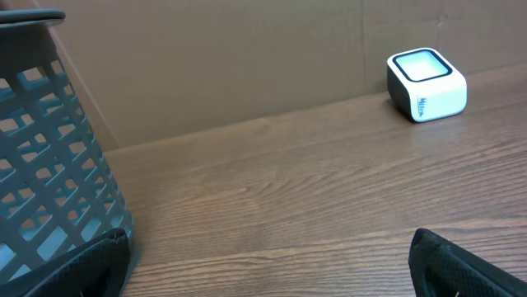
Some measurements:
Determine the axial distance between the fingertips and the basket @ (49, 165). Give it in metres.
Close to 0.125 metres.
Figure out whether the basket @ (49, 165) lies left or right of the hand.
Left, as far as I can tell.
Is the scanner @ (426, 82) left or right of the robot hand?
Going by the photo, right.
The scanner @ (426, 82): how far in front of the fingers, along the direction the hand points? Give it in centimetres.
Estimated 35.5 centimetres.
